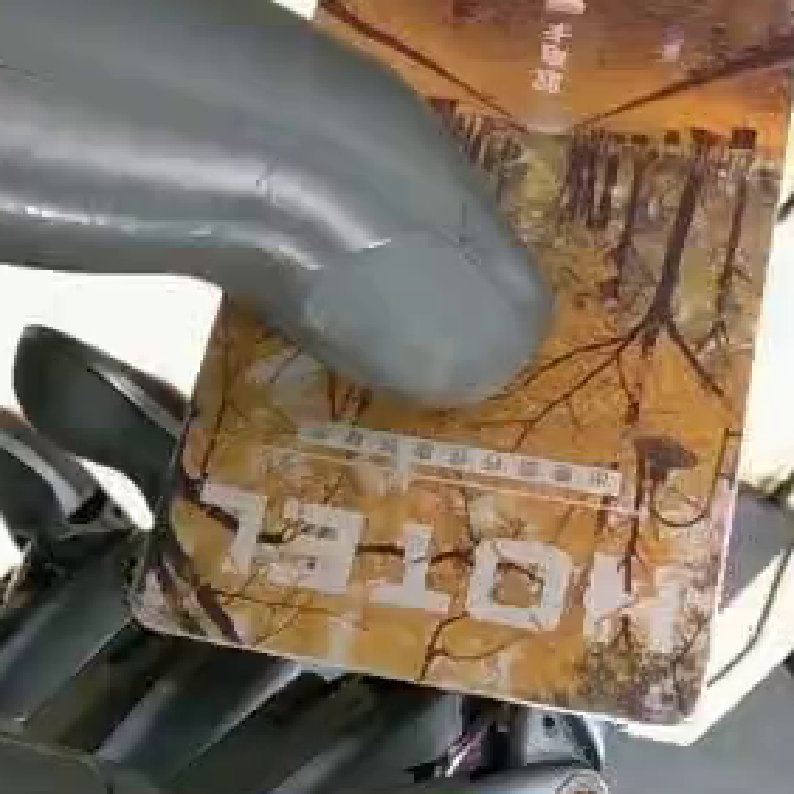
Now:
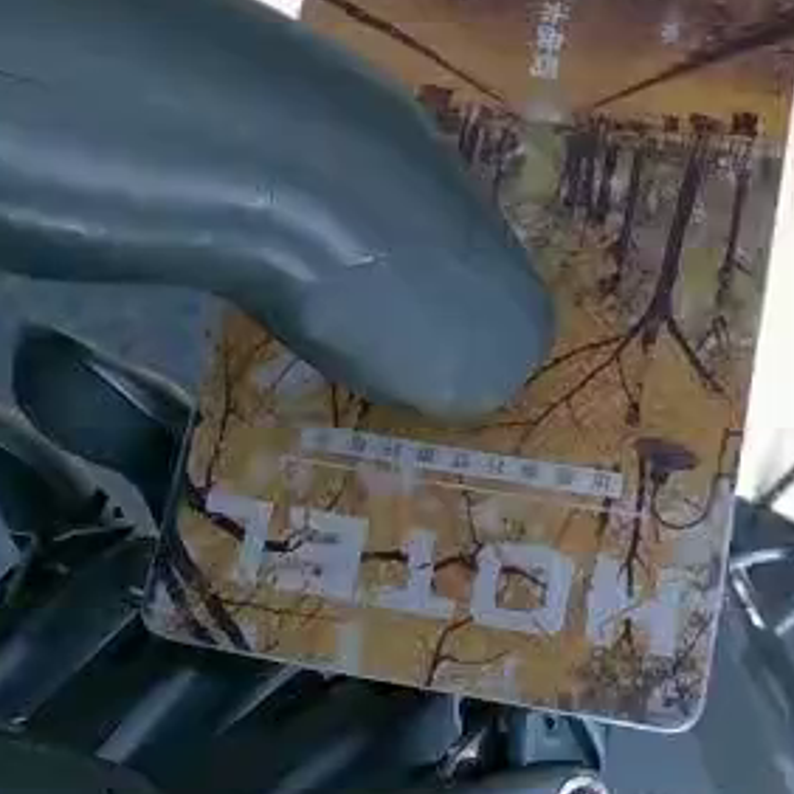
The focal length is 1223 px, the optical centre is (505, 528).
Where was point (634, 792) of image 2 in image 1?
out of view
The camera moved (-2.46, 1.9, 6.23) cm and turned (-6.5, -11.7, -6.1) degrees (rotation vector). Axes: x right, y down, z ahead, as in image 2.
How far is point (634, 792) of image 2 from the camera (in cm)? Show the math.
Same point in image 1: out of view, so can't triangulate
Estimated depth ≈ 148.0 cm
